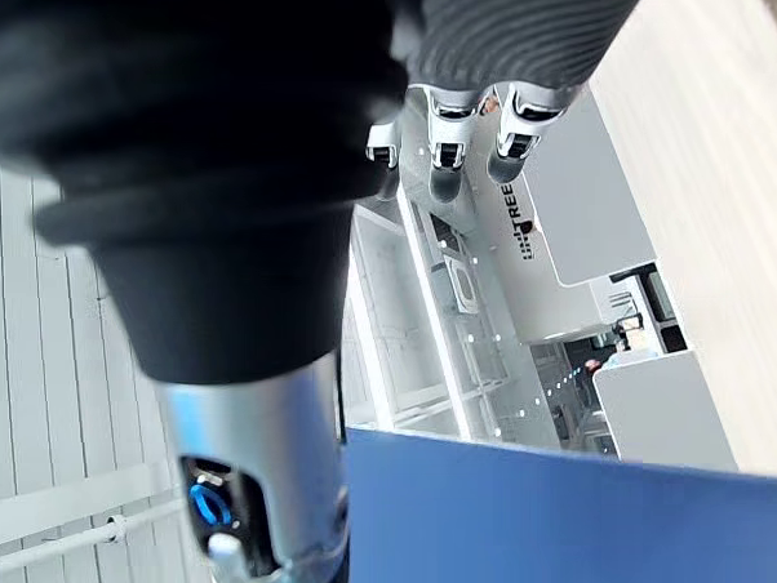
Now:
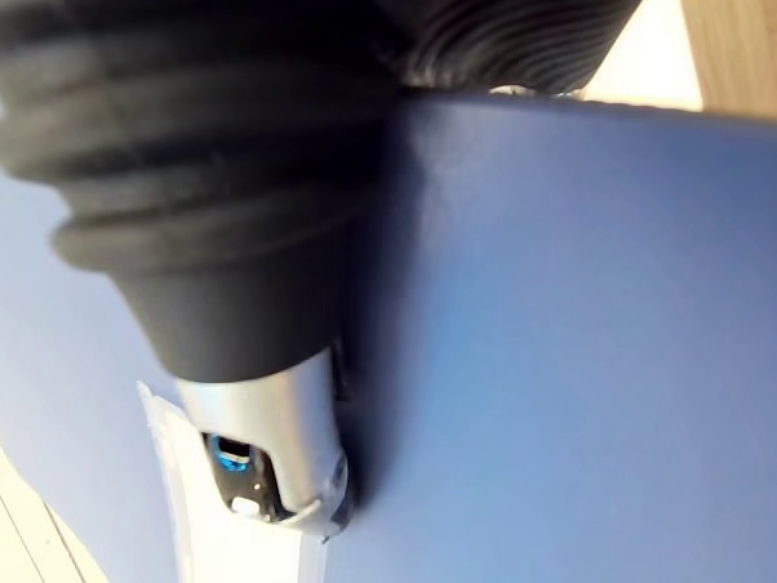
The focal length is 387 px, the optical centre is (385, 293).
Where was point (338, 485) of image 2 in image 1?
on the gripper
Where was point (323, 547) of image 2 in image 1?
out of view
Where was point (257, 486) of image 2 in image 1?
on the gripper
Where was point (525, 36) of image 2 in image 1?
on the gripper
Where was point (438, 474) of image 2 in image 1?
out of view
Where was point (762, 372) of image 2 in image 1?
out of view
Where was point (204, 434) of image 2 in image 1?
on the gripper
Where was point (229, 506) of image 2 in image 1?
on the gripper
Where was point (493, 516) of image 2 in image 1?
out of view
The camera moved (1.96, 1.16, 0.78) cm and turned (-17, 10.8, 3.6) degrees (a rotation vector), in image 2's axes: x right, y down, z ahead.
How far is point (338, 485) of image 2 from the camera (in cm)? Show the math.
Same point in image 1: it moves with the camera, so can't triangulate
Depth ≈ 8.0 cm
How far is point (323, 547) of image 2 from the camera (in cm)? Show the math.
Same point in image 1: out of view, so can't triangulate
Depth ≈ 9.6 cm
